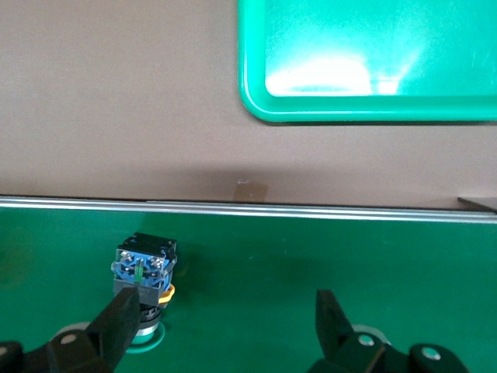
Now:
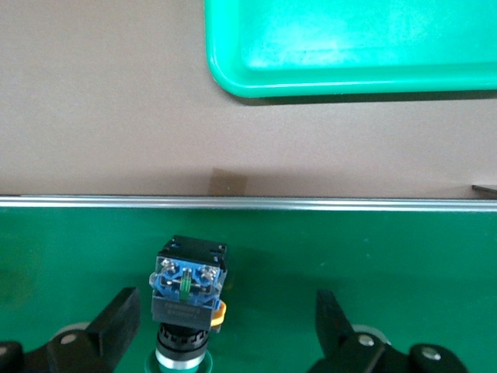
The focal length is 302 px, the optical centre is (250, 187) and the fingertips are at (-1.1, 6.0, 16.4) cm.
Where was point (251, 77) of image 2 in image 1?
[274, 104]
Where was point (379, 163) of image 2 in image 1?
[380, 177]
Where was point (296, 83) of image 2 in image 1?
[313, 111]
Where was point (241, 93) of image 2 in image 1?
[266, 118]
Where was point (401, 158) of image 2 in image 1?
[398, 173]
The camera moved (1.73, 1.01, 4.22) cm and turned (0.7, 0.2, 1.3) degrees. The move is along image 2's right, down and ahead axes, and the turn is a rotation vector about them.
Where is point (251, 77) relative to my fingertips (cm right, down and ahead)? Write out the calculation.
Same point in image 1: (274, 104)
Lens distortion: small
Corrected for the turn = (274, 104) rotated by (-0.7, -0.2, -1.3) degrees = (271, 107)
Disparity in y = 107 - 77 = 30 px
Pixels from centre = 107 - 187 = -80 px
Depth = (focal length × move down - pixels from centre × move ahead) / disparity = (302 × 1.01 - (-80) × 4.22) / 30 = (305.02 - (-337.6)) / 30 = 642.62 / 30 = 21.4 cm
Right of the camera = (x - centre x) × depth / focal length = (251 - 250) × 21.4 / 302 = 0.1 cm
Down from the camera = (y - centre y) × depth / focal length = (77 - 187) × 21.4 / 302 = -7.8 cm
From the fingertips = (right, down, depth) - fingertips = (0.1, -7.8, 21.4) - (-1.1, 6.0, 16.4) = (1.2, -13.8, 5.0) cm
Between the fingers? no
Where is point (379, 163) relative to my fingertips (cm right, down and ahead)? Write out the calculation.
Same point in image 1: (380, 177)
Lens distortion: small
Corrected for the turn = (380, 177) rotated by (-0.7, -0.2, -1.3) degrees = (378, 178)
Disparity in y = 178 - 163 = 15 px
Pixels from centre = 178 - 187 = -9 px
Depth = (focal length × move down - pixels from centre × move ahead) / disparity = (302 × 1.01 - (-9) × 4.22) / 15 = (305.02 - (-37.98)) / 15 = 343 / 15 = 22.9 cm
Right of the camera = (x - centre x) × depth / focal length = (379 - 250) × 22.9 / 302 = 9.8 cm
Down from the camera = (y - centre y) × depth / focal length = (163 - 187) × 22.9 / 302 = -1.8 cm
From the fingertips = (right, down, depth) - fingertips = (9.8, -1.8, 22.9) - (-1.1, 6.0, 16.4) = (10.9, -7.8, 6.5) cm
Between the fingers? no
